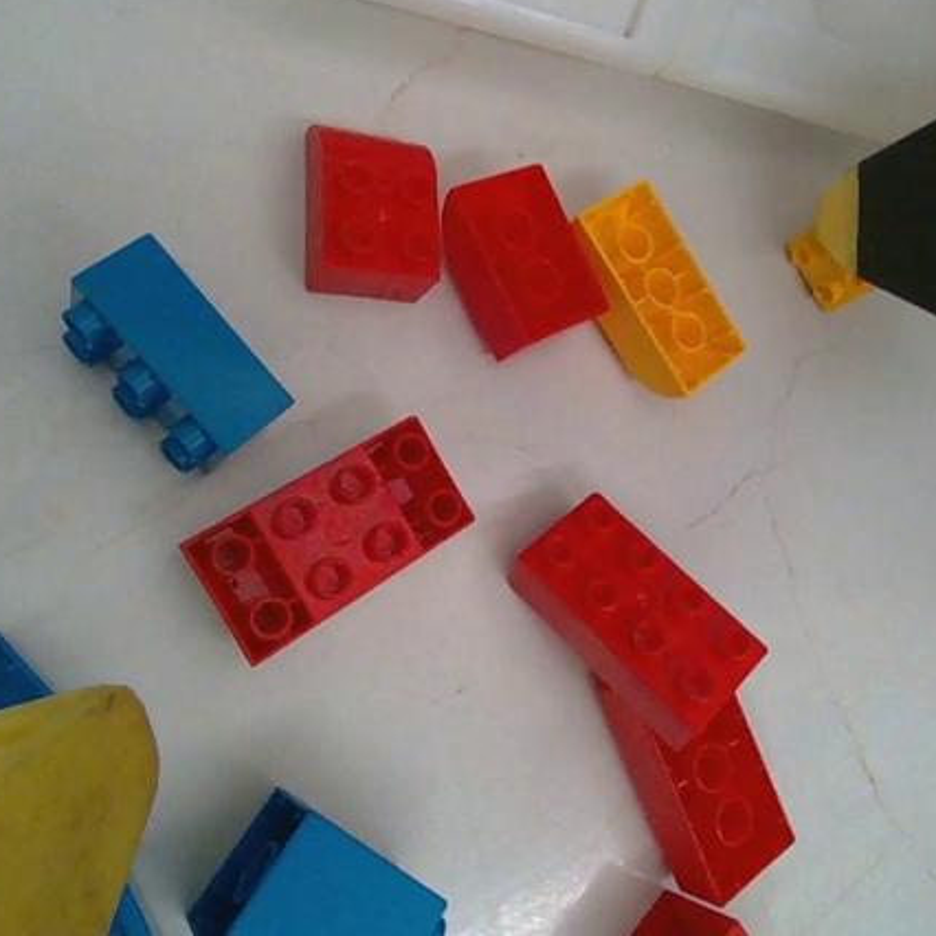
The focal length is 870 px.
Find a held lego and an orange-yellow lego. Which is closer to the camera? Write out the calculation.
Held lego: pixel (820, 273), depth ≈ 31.8 cm
Orange-yellow lego: pixel (666, 288), depth ≈ 27.1 cm
Depths: 27.1 < 31.8
Closer: orange-yellow lego
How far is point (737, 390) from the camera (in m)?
0.301
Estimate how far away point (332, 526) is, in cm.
20.2
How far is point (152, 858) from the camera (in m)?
0.186
